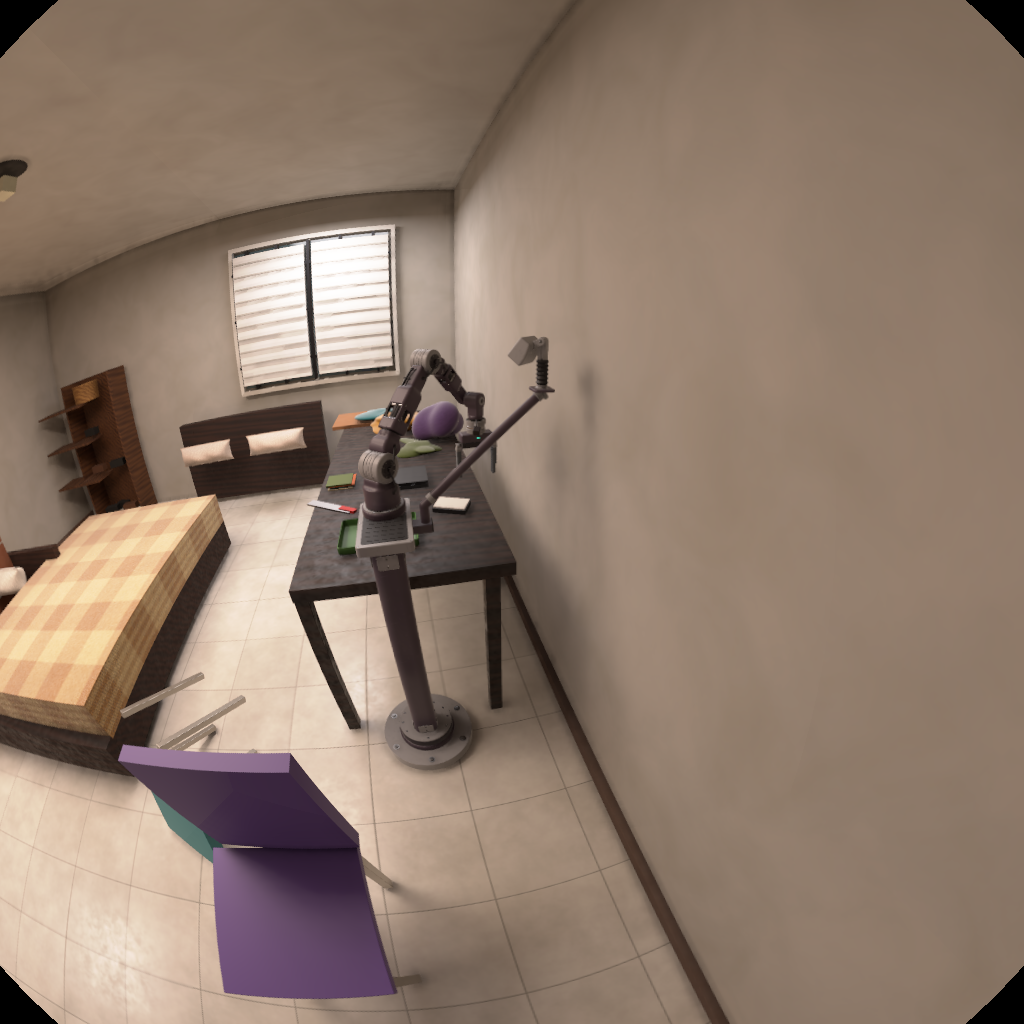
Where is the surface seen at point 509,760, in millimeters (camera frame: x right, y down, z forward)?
(-10, 971, 1411)

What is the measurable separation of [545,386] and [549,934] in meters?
1.673

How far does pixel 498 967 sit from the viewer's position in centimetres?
68.5

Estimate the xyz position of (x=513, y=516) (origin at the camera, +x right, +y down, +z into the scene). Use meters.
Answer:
(0.008, 0.024, 2.185)

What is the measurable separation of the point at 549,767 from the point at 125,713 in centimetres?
164.6

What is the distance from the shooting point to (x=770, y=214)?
1.348 ft

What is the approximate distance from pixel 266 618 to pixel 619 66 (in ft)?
9.288

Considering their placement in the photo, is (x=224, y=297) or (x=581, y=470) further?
(x=224, y=297)

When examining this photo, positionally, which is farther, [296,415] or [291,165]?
[296,415]

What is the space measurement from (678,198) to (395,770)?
1.936 metres

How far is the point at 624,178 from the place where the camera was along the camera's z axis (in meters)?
0.721

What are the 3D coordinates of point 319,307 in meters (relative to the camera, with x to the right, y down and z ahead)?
(-1.662, -1.766, 2.993)

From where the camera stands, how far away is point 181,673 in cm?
158.6

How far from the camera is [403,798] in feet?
4.056

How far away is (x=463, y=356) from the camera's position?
320.6 cm

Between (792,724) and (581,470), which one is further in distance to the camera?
(581,470)

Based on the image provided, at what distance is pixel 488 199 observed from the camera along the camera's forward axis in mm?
1865

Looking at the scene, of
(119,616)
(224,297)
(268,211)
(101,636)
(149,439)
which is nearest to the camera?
(101,636)

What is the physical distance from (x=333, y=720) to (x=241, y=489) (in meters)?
2.833

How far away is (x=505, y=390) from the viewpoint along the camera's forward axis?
203.2cm

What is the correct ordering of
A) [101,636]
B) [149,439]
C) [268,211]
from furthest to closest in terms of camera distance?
1. [149,439]
2. [268,211]
3. [101,636]

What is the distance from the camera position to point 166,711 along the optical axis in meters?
1.358

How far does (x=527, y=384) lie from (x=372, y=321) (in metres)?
2.282
